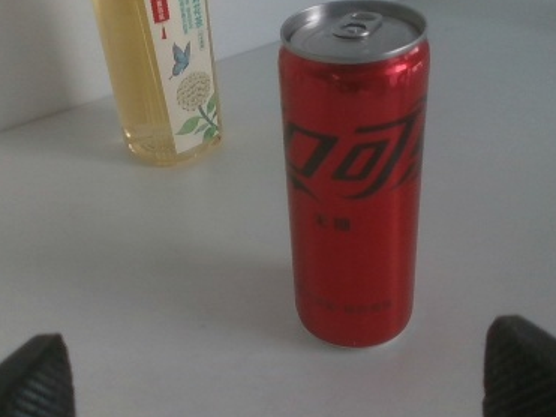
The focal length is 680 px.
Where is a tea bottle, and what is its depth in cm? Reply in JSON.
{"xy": [161, 53], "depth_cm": 41.8}
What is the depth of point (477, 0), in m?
0.665
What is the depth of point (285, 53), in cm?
23.8
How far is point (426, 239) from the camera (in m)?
0.370
